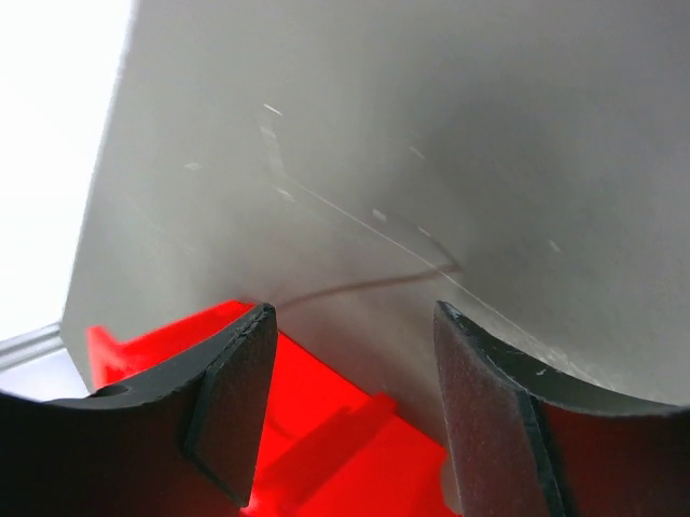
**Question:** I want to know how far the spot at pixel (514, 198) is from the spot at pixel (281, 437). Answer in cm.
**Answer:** 12.6 centimeters.

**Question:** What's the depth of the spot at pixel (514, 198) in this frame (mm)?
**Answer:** 133 millimeters.

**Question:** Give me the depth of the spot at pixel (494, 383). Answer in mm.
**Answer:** 82 millimeters.

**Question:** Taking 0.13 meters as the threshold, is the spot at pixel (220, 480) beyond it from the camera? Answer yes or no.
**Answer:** No.

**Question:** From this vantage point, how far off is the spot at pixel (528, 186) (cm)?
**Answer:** 13.0 centimeters.

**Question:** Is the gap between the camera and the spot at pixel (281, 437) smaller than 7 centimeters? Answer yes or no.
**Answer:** No.

